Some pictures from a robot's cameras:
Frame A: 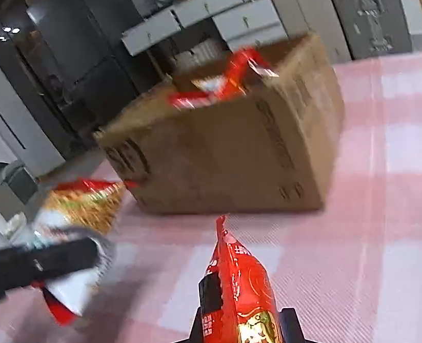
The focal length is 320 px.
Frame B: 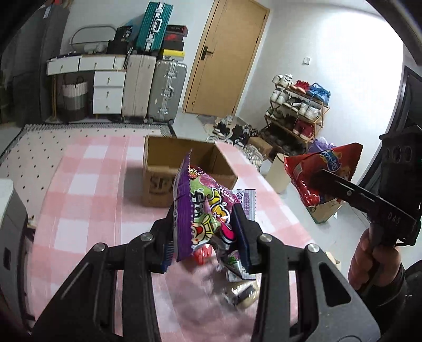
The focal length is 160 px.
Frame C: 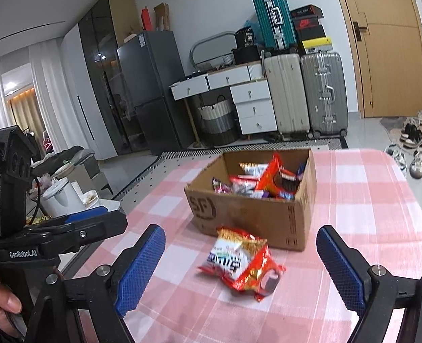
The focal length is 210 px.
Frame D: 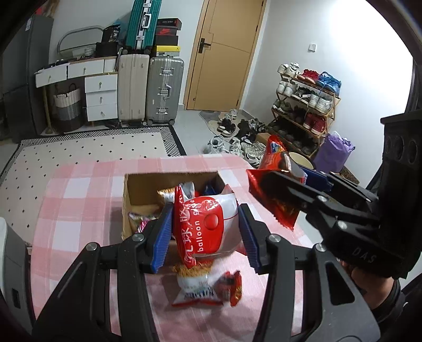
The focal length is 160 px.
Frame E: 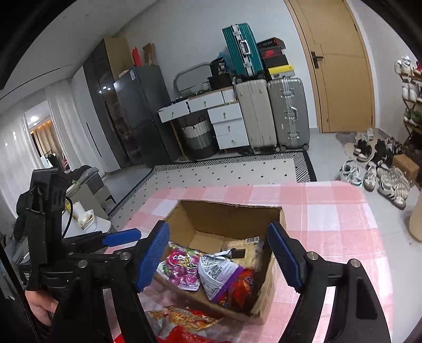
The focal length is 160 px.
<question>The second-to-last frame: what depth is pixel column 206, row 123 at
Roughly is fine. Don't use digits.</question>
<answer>two hundred fifty-three centimetres</answer>
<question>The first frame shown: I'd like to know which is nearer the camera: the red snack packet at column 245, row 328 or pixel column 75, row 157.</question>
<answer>the red snack packet at column 245, row 328</answer>
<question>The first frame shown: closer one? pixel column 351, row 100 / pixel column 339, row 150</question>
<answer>pixel column 339, row 150</answer>
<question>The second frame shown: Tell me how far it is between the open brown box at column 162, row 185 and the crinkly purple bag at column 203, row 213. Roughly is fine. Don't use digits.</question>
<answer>thirty-six centimetres</answer>
